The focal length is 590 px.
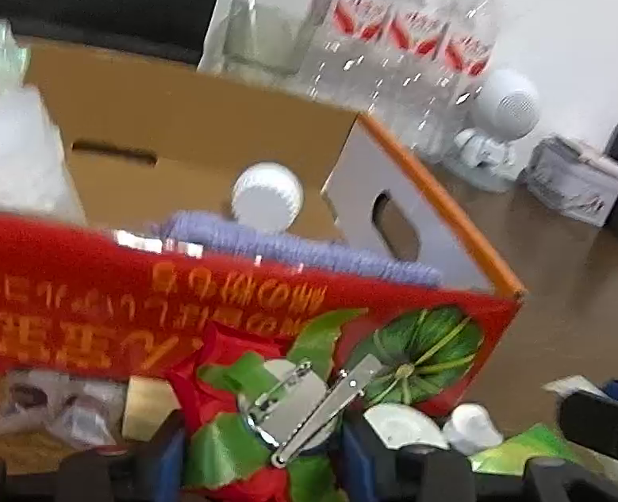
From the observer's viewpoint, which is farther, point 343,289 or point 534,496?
point 343,289

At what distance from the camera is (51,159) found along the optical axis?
0.605 feet

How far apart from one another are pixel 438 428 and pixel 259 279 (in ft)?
0.36

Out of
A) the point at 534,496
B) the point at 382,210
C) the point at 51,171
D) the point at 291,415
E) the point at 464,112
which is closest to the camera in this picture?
the point at 534,496

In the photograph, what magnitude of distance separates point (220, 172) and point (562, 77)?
0.49 meters

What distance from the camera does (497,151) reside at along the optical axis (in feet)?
2.15

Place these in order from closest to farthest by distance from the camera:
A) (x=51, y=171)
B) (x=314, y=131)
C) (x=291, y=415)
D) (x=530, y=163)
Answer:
(x=291, y=415), (x=51, y=171), (x=314, y=131), (x=530, y=163)

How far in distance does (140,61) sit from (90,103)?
0.146ft

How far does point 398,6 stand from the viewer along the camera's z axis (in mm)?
555

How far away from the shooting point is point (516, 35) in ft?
2.11

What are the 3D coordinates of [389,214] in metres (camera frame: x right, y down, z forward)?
(0.048, -0.022, 0.353)

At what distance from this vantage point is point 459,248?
0.914ft

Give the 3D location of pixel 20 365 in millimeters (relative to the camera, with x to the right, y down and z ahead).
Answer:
(-105, 41, 195)

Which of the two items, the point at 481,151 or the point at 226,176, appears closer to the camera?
the point at 226,176

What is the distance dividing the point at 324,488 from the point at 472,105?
1.881 feet

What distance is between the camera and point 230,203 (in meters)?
0.39

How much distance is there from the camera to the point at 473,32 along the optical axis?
580 mm

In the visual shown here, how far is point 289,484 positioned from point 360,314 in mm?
90

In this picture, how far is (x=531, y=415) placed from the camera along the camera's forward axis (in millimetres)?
292

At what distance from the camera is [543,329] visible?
38.7 cm

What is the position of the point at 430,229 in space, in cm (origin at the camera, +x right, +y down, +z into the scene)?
(6.4, -1.1, 30.7)

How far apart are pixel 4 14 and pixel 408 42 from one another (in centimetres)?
38.1

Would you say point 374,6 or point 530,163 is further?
point 530,163
